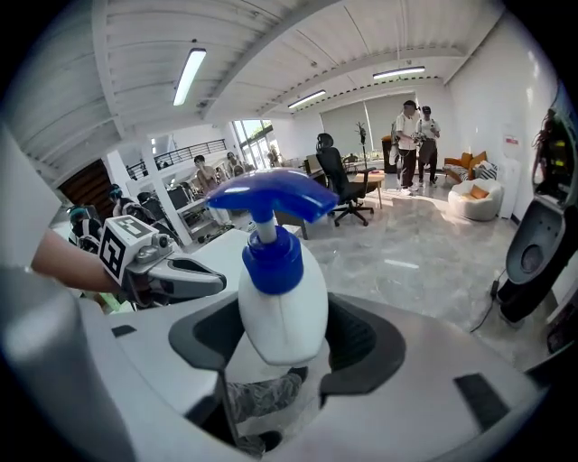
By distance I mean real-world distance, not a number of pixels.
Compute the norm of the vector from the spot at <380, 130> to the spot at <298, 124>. 3.26 m
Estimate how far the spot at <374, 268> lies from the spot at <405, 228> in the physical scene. 0.79 m
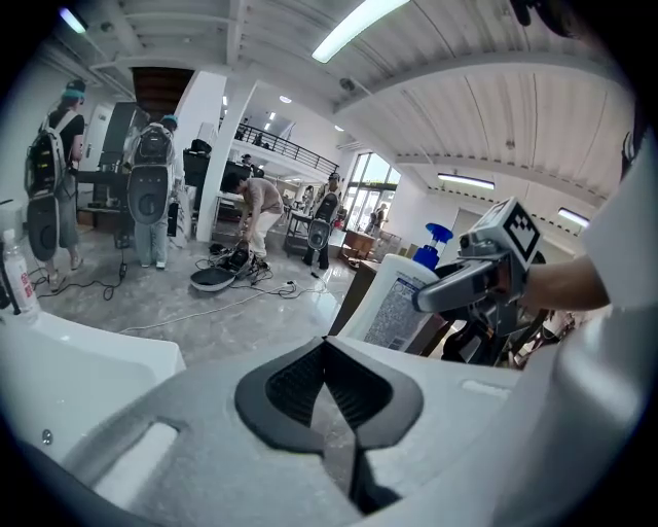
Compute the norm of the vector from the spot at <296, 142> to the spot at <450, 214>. 7.83 m
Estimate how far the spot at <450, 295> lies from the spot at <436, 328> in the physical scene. 0.49 m
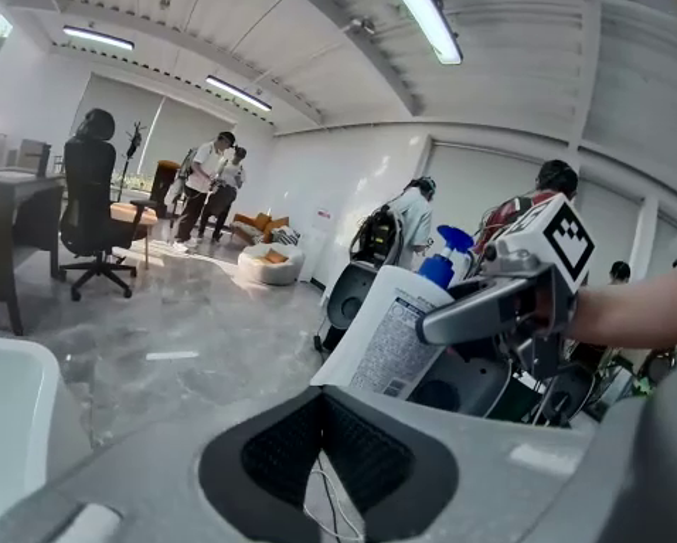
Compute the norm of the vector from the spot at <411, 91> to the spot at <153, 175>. 5.06 m
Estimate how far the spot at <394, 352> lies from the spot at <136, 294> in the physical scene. 1.94 m
